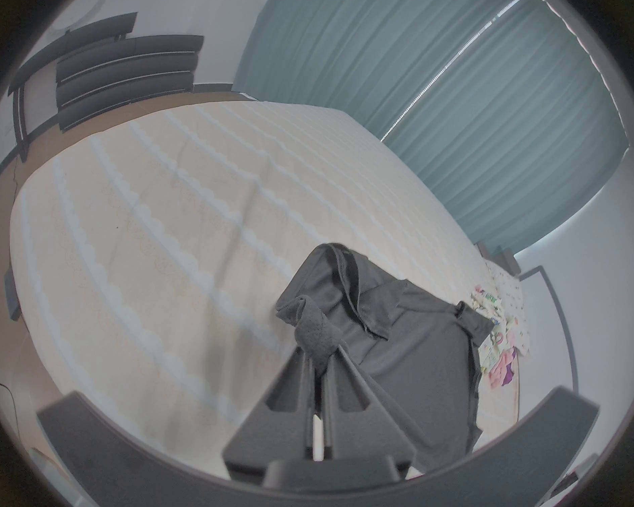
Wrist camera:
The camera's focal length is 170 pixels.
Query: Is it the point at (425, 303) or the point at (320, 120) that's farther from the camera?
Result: My answer is the point at (320, 120).
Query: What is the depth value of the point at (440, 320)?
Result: The depth is 12.6 inches.
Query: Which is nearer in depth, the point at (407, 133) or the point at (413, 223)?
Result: The point at (413, 223) is closer to the camera.
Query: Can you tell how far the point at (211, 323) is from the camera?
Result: Maybe 5.4 inches.
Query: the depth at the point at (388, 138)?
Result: About 46.7 inches.
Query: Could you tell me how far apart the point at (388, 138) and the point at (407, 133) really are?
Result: The distance is about 6.1 inches.
